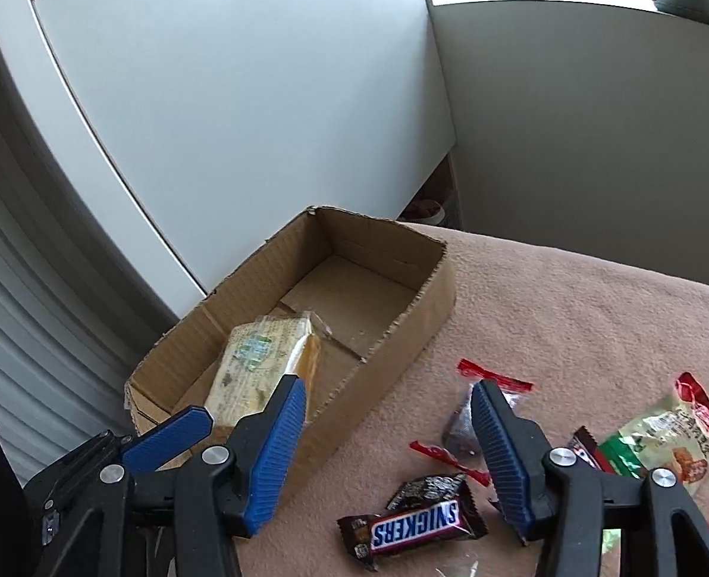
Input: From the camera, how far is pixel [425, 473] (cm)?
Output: Approx. 21.5cm.
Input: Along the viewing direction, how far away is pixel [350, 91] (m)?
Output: Approx. 0.461m.
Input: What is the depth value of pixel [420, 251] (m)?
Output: Approx. 0.288m.
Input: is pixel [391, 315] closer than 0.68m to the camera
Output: Yes.
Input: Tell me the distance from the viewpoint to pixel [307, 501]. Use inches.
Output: Approx. 8.9in.
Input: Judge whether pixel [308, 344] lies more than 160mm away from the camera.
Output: Yes.
